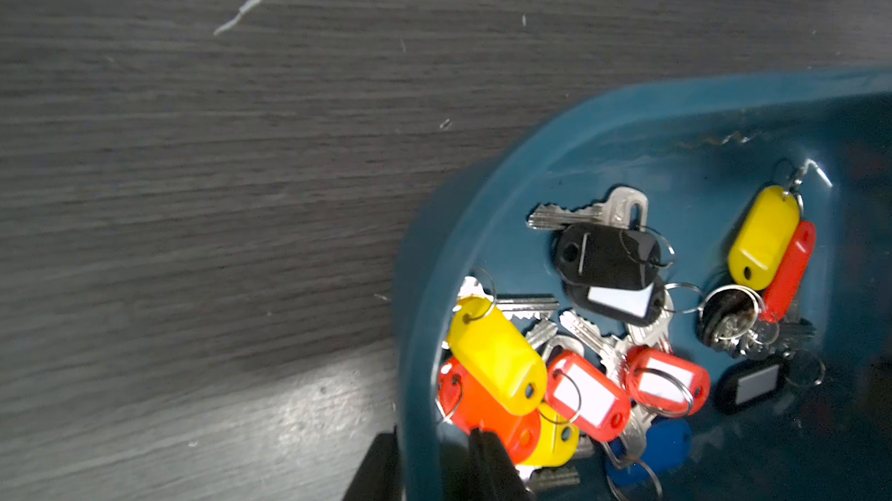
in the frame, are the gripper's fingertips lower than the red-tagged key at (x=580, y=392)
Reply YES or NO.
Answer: YES
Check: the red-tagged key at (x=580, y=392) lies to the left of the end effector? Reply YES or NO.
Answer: NO
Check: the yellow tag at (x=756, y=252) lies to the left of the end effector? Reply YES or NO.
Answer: NO
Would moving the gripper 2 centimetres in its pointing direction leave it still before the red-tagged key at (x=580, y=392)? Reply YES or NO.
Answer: YES
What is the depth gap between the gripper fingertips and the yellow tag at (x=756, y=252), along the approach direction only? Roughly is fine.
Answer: approx. 3 inches
